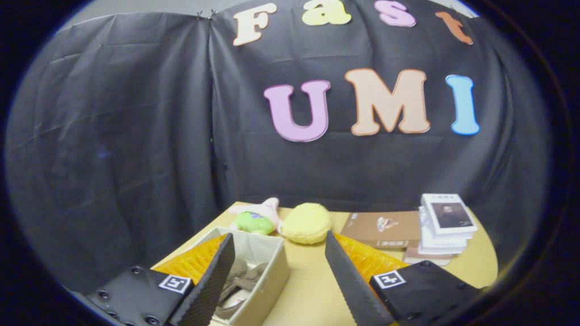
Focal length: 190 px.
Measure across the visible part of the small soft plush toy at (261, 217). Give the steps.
True size ≈ 15.5 cm
Opposite edges: (233, 221), (277, 215)
Size in the image = √((277 - 233)² + (221 - 215)²) = 44 px
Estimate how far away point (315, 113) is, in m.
0.782
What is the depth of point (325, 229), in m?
0.534
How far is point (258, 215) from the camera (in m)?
0.597
